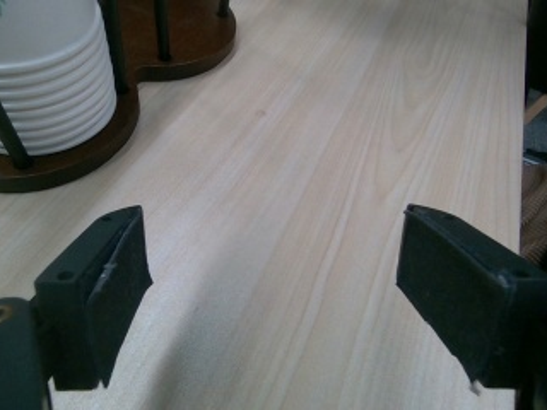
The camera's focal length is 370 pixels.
depth excess of point (351, 81) over point (24, 392) = 208 mm
lens-to-point (375, 135) distance = 225 mm
real distance point (24, 392) to point (351, 81) = 247 mm
